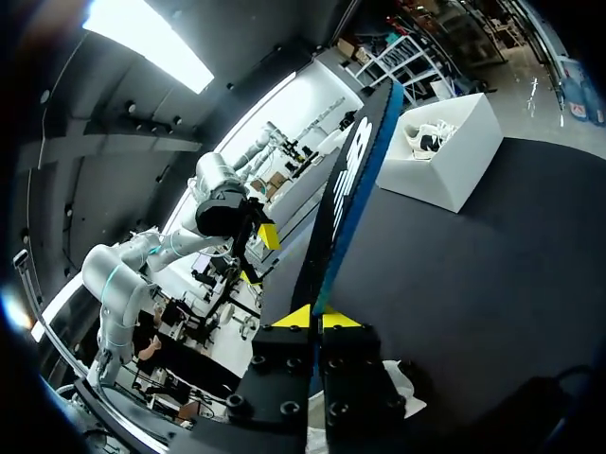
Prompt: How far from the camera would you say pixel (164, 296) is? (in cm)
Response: 466.7 centimeters.

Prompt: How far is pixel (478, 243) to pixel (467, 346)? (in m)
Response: 0.179 meters.

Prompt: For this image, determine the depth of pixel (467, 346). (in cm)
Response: 18.0 centimeters.

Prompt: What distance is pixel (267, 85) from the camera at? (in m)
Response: 3.588 meters.

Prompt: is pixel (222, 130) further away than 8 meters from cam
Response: No.

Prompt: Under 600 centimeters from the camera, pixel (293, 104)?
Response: Yes.

